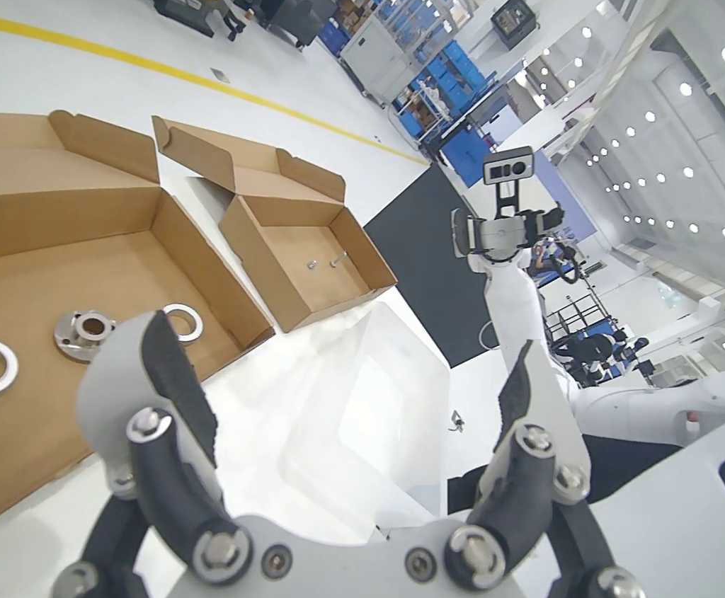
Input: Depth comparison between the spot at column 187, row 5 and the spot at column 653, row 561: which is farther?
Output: Between the spot at column 653, row 561 and the spot at column 187, row 5, the one that lies farther from the camera is the spot at column 187, row 5.
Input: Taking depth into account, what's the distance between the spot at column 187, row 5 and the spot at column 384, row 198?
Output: The Euclidean distance from the spot at column 187, row 5 to the spot at column 384, row 198 measures 2.34 m.
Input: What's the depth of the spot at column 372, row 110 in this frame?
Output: Seen from the camera, the spot at column 372, row 110 lies at a depth of 5.60 m.
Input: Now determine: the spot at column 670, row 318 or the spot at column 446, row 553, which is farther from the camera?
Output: From the camera's viewpoint, the farther of the spot at column 670, row 318 and the spot at column 446, row 553 is the spot at column 670, row 318.
